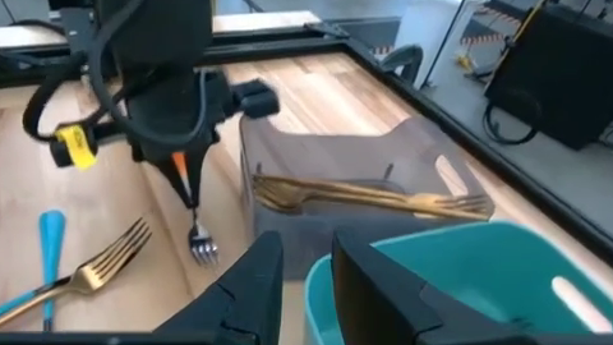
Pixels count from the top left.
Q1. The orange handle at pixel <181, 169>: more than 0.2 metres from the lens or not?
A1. Yes.

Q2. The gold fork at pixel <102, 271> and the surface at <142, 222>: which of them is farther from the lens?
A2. The surface at <142, 222>, it's more distant.

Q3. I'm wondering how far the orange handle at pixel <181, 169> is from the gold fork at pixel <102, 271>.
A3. roughly 0.110 metres

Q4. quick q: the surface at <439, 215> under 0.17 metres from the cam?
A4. No.

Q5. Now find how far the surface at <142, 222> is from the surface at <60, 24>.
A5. I'd say 0.417 metres.

